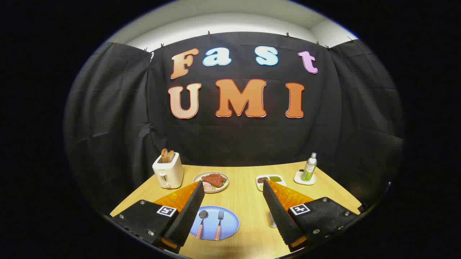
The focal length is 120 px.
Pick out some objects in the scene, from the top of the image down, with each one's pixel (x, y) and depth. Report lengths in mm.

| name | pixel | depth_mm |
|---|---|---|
| green bottle | [311, 163] | 477 |
| white toaster | [170, 175] | 467 |
| cooked meat | [216, 180] | 580 |

